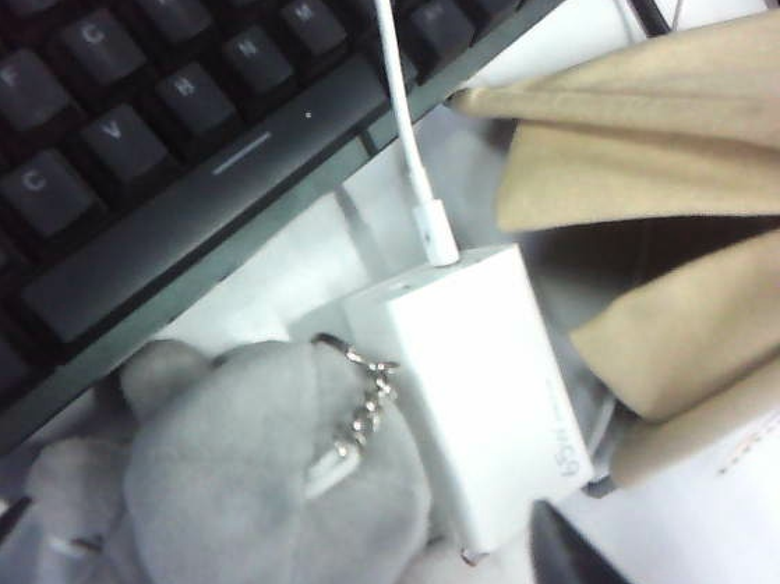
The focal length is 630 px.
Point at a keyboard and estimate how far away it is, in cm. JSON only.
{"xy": [143, 89], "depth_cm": 14.0}
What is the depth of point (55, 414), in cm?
13.6
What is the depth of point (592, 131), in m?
0.166
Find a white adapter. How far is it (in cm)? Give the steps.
Pixel: (483, 400)
Edges: (425, 265), (518, 531)
Size in the image = sqrt((518 - 425)^2 + (531 - 265)^2) = 282 px
True size: about 7.1 cm
Distance = focal length * true size / size in the image = 630 * 7.1 / 282 = 15.9 cm
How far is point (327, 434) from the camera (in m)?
0.111
